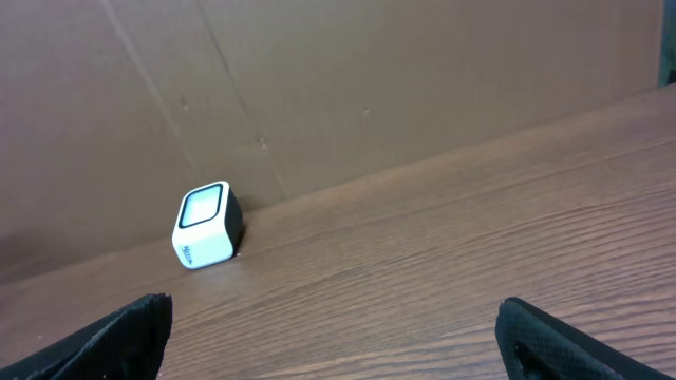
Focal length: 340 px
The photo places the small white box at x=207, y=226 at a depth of 51 cm.
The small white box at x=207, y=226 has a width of 11 cm.
